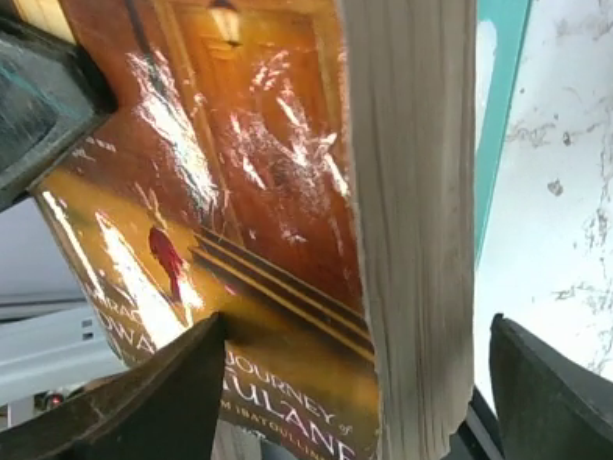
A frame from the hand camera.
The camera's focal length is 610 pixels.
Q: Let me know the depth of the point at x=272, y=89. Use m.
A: 0.089 metres
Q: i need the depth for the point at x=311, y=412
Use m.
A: 0.137 metres
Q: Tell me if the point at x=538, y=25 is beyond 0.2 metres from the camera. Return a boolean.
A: true
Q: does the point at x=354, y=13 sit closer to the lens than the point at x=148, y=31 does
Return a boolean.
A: true
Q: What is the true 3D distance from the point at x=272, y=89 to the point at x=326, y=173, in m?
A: 0.014 metres
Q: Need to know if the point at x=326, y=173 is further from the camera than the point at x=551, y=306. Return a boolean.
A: false
